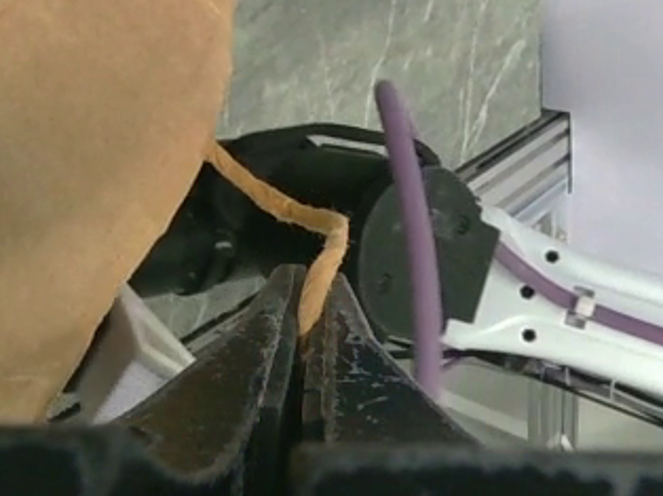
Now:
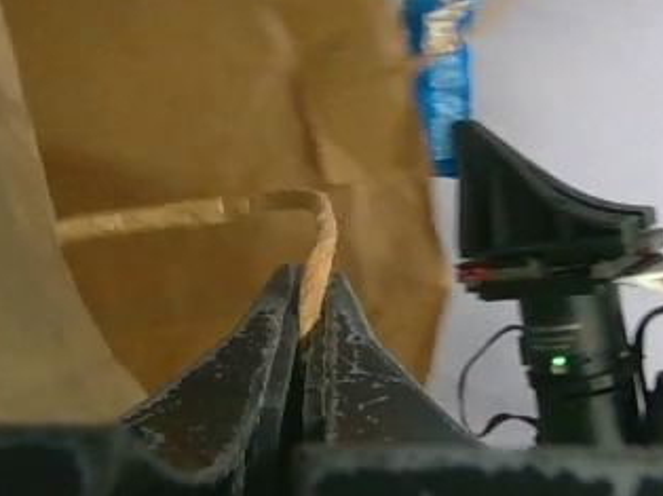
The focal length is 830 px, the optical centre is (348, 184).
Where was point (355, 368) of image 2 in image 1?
on the gripper
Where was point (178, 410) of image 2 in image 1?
on the gripper
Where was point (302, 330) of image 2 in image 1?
on the gripper
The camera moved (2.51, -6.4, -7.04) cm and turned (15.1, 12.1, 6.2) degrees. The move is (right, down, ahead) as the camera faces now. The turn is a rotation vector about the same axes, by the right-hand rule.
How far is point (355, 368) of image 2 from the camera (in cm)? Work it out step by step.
Same point in image 1: it moves with the camera, so can't triangulate
Estimated depth: about 9.7 cm
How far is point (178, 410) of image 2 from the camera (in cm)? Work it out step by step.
Same point in image 1: it moves with the camera, so can't triangulate
Estimated depth: about 8.4 cm
